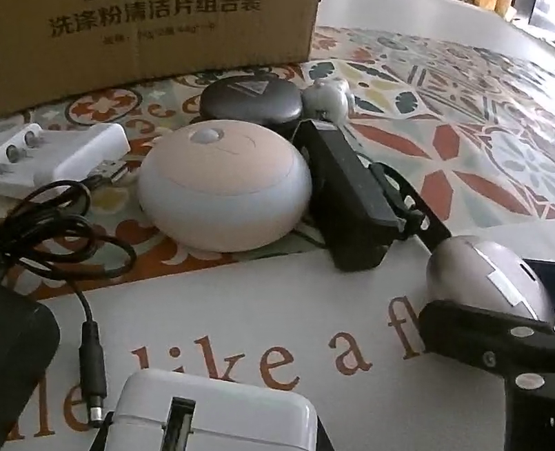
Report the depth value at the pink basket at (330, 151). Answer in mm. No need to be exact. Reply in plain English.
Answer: The camera can't see the pink basket from here.
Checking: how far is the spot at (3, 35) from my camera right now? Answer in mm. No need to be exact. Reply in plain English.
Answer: 184 millimetres from the camera.
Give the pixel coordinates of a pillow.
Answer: I can't tell, because I don't see any pillow.
